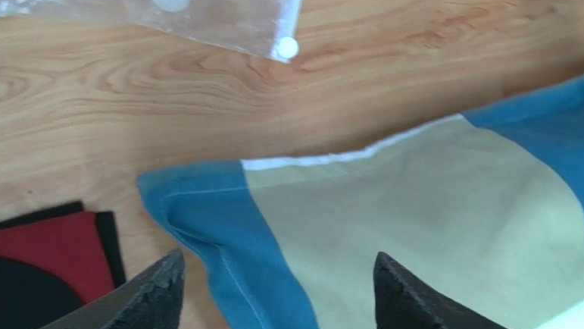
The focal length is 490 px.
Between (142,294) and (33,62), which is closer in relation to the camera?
(142,294)

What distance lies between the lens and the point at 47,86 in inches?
14.08

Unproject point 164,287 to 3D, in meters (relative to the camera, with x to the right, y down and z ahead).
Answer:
(-0.032, 0.031, 0.120)

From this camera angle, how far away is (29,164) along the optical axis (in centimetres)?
35.1

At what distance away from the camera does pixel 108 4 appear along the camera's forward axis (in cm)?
37.4

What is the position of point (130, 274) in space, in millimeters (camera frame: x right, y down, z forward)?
(-123, 83, 367)

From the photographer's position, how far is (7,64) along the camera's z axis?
1.147 ft

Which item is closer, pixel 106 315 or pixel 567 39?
pixel 106 315

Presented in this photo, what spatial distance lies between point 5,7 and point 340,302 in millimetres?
309

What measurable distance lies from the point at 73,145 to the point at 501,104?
0.344m

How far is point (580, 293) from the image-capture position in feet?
1.034

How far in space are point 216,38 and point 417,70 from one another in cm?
18.7

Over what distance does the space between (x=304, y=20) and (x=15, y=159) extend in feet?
0.830

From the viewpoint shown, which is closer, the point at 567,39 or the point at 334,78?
the point at 334,78

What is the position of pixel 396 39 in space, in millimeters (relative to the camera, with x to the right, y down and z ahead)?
(94, -112, 455)

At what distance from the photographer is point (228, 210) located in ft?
1.046

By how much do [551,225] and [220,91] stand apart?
10.20 inches

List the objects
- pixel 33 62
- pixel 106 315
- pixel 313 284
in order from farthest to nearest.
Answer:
pixel 33 62
pixel 313 284
pixel 106 315

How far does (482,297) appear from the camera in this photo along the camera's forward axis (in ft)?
0.975

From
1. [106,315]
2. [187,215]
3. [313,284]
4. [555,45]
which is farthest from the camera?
[555,45]

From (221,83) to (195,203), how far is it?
4.73 inches

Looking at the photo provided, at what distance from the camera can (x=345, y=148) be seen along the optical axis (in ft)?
1.425

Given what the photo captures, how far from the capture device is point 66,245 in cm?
33.3
